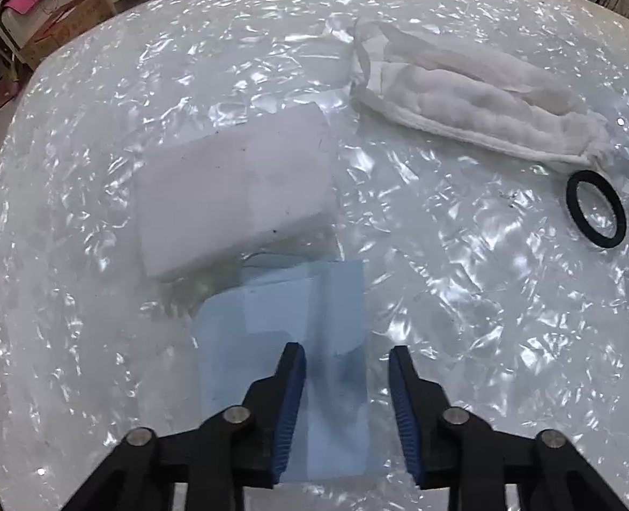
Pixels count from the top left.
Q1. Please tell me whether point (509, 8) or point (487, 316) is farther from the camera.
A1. Point (509, 8).

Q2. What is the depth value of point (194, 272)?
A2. 13.2 cm.

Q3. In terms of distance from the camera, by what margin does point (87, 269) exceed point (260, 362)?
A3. 2.7 cm.

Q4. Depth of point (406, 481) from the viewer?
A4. 11.1 cm.

